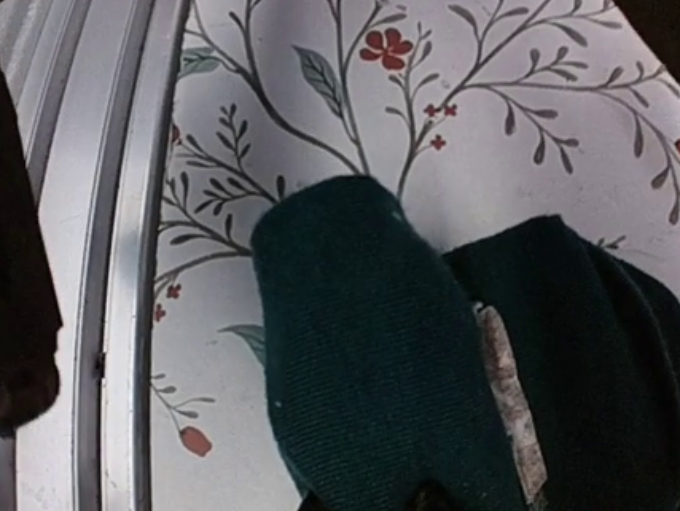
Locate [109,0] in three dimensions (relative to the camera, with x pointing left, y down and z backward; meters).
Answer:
(0.087, -0.093, -0.175)

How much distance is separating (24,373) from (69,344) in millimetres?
88

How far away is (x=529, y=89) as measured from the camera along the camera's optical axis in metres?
0.144

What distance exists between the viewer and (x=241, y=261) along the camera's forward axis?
137mm

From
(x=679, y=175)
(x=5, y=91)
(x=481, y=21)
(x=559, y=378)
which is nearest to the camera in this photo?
(x=5, y=91)

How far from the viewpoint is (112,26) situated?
0.169m

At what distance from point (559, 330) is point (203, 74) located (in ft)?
0.409

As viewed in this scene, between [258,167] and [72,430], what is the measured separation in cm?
8.7

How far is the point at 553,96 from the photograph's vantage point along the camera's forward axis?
0.142 m

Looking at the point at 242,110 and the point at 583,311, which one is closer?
the point at 583,311

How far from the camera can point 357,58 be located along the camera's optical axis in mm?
153

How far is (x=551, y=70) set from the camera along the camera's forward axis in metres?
0.145

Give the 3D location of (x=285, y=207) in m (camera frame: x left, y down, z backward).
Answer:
(0.010, -0.009, -0.097)

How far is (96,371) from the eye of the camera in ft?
0.436

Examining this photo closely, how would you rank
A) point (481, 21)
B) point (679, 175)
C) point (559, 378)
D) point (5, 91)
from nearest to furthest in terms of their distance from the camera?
point (5, 91) < point (559, 378) < point (679, 175) < point (481, 21)

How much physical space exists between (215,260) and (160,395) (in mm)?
37

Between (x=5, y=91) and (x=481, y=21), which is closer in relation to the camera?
(x=5, y=91)

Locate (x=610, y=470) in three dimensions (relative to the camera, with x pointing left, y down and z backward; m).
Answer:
(-0.058, 0.047, -0.101)

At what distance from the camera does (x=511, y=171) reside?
13.7 cm

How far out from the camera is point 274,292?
3.70 inches

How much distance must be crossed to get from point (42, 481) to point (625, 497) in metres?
0.144
